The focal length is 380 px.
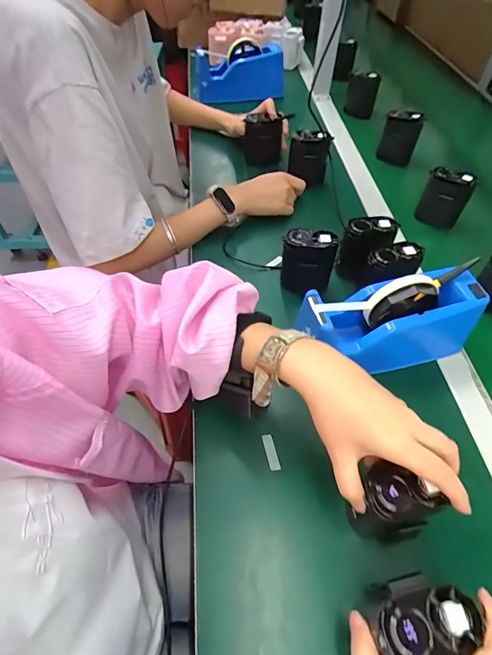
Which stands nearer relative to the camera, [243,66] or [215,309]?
[215,309]

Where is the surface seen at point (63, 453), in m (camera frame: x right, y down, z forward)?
(-0.133, 0.091, 0.274)

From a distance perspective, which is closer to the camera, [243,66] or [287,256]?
[287,256]

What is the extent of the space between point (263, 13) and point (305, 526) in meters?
1.283

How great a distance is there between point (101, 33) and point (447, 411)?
601 mm

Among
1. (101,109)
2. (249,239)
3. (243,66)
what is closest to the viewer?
(101,109)

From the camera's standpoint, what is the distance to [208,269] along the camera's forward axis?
348mm

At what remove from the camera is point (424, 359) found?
17.82 inches

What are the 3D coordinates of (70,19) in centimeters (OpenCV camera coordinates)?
(-18.5, -32.5, 39.8)

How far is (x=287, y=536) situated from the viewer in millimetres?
348

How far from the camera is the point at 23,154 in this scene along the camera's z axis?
19.84 inches

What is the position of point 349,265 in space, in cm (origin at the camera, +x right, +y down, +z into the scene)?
(14.7, -8.8, 53.6)

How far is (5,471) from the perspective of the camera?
0.218 meters

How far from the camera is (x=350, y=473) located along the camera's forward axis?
0.290 meters

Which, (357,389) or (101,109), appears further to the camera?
(101,109)

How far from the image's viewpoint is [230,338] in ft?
1.088

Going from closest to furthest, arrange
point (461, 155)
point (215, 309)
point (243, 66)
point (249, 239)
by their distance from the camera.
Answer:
1. point (215, 309)
2. point (249, 239)
3. point (243, 66)
4. point (461, 155)

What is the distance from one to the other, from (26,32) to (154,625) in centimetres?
62.2

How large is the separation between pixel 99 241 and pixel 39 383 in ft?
0.973

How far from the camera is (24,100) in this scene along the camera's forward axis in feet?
1.433

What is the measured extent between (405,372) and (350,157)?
44.8 cm

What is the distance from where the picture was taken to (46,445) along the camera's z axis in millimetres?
259

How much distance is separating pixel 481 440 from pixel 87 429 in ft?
1.264
